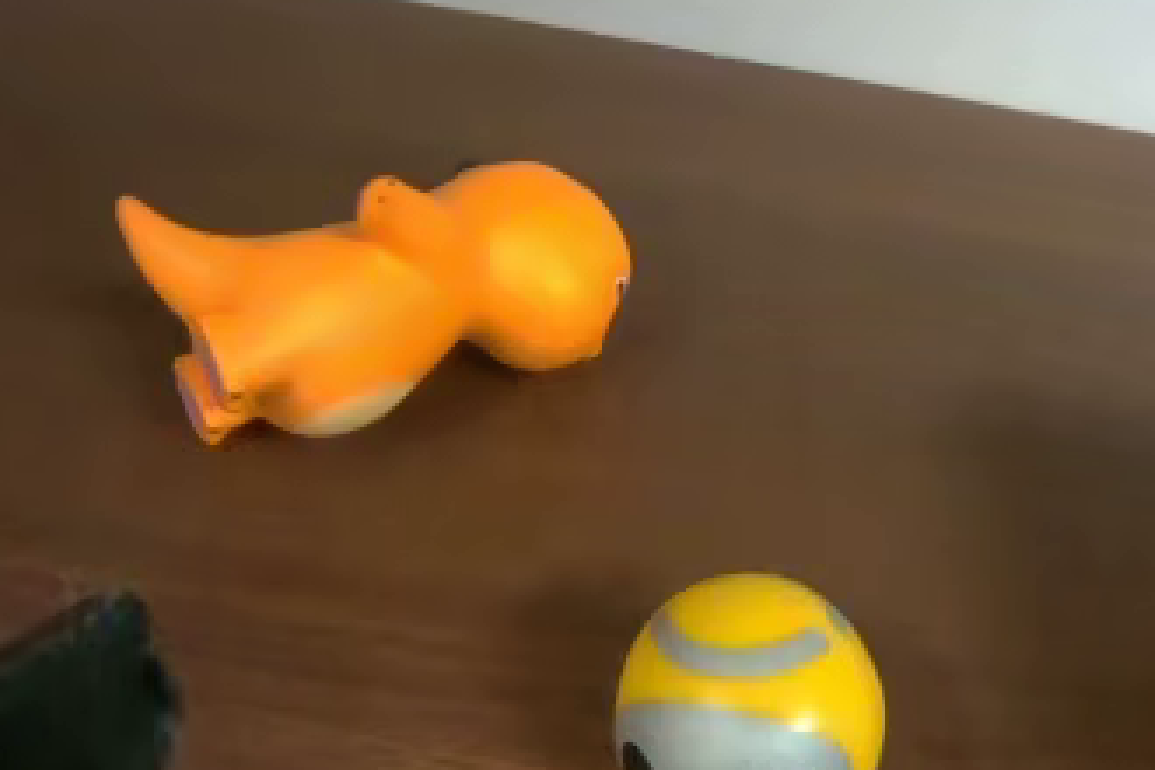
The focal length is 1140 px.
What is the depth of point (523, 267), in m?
0.340
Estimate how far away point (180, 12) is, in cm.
57.0
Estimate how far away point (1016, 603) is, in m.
0.325
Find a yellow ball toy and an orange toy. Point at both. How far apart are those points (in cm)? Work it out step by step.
Yellow ball toy: at (750, 708), depth: about 22.6 cm
Orange toy: at (330, 309), depth: about 30.6 cm
Difference in the image plane: about 13.4 cm
Depth difference = 30.6 - 22.6 = 8.0 cm
Straight-line distance = sqrt(difference in the image plane^2 + depth difference^2) = sqrt(13.4^2 + 8.0^2) = 15.6 cm
